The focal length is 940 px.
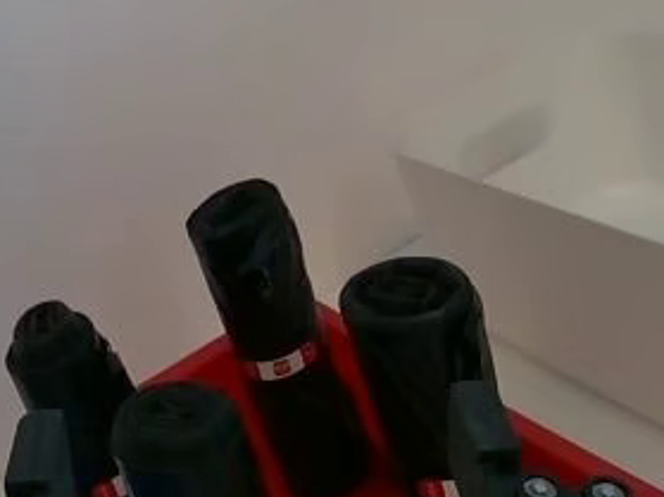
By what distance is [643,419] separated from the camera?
0.484m

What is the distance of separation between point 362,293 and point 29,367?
0.129 metres

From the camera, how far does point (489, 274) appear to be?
1.713 feet

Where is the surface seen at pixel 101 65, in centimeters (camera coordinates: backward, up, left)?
(-50.9, 10.2, 12.9)

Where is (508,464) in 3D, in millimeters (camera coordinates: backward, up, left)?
(-173, -37, -30)

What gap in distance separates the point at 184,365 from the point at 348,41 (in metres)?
0.241

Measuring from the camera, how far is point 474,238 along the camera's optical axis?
0.514 metres

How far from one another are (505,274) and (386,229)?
6.55 inches

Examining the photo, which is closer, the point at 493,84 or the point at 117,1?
the point at 117,1

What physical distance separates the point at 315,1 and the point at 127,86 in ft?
0.445

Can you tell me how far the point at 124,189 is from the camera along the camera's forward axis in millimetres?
540

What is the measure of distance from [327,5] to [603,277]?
0.250m

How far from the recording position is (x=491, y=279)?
0.523 meters

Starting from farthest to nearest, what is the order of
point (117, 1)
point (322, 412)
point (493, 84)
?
point (493, 84) > point (117, 1) > point (322, 412)

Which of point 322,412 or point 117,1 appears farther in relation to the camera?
point 117,1

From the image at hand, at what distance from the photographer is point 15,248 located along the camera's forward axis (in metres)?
0.510

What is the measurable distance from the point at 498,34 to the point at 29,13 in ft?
1.121

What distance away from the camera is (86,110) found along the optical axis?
0.511m

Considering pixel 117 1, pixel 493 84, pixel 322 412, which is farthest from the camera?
pixel 493 84

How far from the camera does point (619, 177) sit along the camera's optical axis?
0.652m

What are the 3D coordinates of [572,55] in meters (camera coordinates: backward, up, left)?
(-0.617, 0.126, -0.154)

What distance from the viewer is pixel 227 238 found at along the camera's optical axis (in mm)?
392
